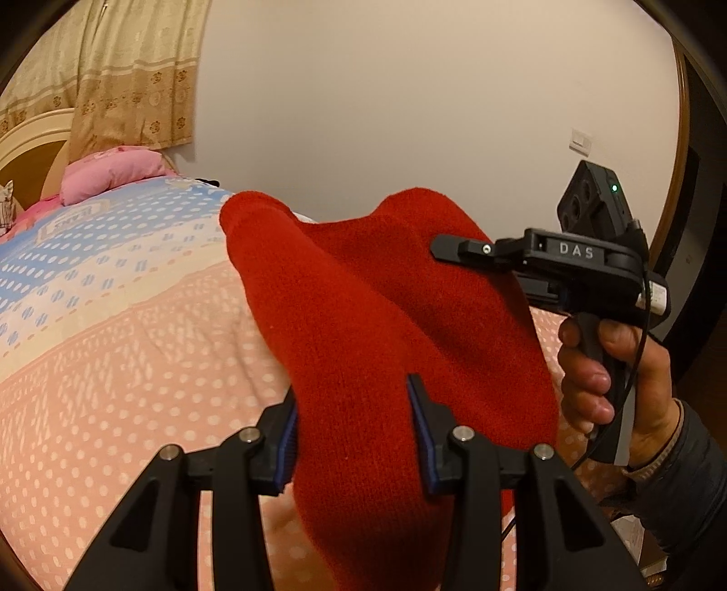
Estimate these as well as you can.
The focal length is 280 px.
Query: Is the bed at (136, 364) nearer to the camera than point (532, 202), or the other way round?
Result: The bed at (136, 364) is closer.
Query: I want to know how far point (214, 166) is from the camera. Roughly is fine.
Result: It's about 1.62 m away.
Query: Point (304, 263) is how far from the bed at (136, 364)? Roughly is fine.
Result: They're about 0.24 m apart.
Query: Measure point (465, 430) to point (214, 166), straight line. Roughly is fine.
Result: Around 2.16 m, point to point.
